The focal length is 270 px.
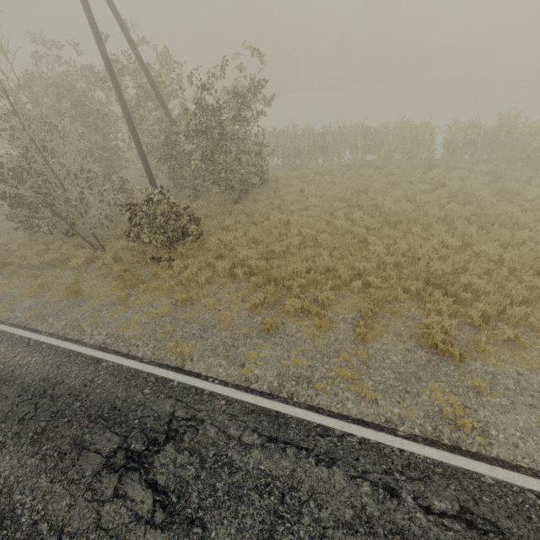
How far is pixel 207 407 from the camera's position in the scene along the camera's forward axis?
559 cm

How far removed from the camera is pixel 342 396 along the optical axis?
18.1ft

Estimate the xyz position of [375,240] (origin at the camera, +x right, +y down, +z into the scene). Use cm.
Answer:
(366, -101, 940)

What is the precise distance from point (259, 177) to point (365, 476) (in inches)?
446

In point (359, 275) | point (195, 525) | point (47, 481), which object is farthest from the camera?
point (359, 275)

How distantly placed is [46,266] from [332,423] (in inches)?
507

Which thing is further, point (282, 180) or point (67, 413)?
point (282, 180)

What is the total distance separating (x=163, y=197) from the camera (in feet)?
32.4

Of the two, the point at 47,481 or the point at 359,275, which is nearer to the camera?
the point at 47,481

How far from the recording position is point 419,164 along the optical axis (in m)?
12.8

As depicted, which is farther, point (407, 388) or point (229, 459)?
point (407, 388)

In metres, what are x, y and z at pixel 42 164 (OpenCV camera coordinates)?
(-8.95, -4.17, 10.62)

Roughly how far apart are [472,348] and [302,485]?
4536mm

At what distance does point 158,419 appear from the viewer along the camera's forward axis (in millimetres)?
5523

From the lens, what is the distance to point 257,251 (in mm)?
9352

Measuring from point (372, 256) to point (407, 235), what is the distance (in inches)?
57.1

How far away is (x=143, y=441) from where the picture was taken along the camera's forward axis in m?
5.22

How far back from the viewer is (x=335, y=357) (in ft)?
20.4

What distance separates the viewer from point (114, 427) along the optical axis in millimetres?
5523

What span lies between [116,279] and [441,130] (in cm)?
2161

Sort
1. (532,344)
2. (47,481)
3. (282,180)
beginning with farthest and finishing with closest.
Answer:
(282,180) > (532,344) > (47,481)

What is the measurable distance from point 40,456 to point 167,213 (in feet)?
24.9

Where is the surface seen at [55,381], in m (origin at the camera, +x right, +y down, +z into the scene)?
(-5.27, 2.74, 6.63)
